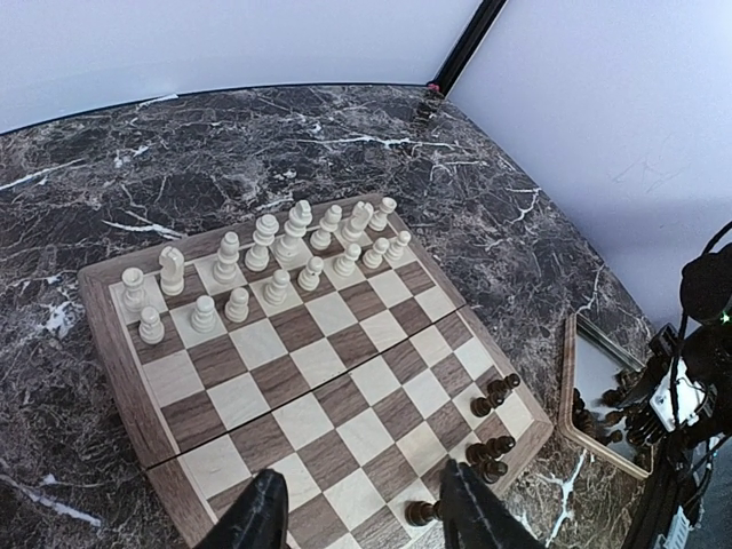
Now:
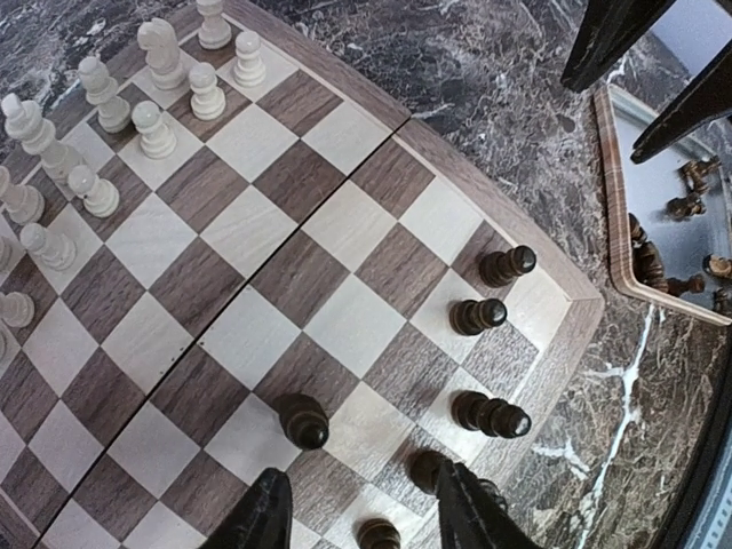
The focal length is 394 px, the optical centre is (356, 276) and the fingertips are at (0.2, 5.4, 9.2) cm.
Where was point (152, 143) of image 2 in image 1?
[345, 266]
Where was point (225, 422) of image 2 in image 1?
[352, 418]
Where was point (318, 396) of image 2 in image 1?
[402, 420]
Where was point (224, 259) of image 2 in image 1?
[370, 338]
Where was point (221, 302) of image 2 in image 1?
[364, 357]
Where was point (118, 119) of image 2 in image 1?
[325, 243]
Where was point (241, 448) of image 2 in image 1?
[357, 434]
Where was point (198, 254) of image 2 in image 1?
[357, 331]
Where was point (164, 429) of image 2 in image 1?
[315, 411]
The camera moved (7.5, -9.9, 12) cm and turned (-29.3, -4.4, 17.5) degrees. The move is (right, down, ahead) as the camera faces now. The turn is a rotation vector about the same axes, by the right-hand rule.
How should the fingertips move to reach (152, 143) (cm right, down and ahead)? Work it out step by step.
In image 1: (345, 266)
Lens distortion: too large to triangulate
Estimated depth ≈ 14.4 cm
Right of the camera ≈ -8.6 cm
Down from the camera ≈ -5.6 cm
From the fingertips = (right, down, depth) − fingertips = (-8.6, -5.6, 14.4) − (0.2, 5.4, 9.2) = (-8.8, -11.0, 5.2) cm
Would closing now pinch that exact spot? no
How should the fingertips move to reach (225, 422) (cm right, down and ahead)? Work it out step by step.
In image 1: (352, 418)
Lens distortion: large, but it mostly cancels out here
With the camera's turn undone = (352, 418) rotated by (29.3, 4.4, -17.5) degrees = (393, 204)
Disparity in y = 204 − 422 = -218 px
Pixels from centre = 204 − 276 = -72 px
Depth = (focal length × move down − pixels from centre × move ahead) / disparity = (394 × (-9.9) − (-72) × 12) / (-218) = (-3900.6 − (-864)) / (-218) = -3036.6 / (-218) = 13.9 cm
Right of the camera ≈ -5.0 cm
Down from the camera ≈ 5.6 cm
From the fingertips = (right, down, depth) − fingertips = (-5.0, 5.6, 13.9) − (0.2, 5.4, 9.2) = (-5.2, 0.2, 4.7) cm
Would closing now pinch that exact spot? no
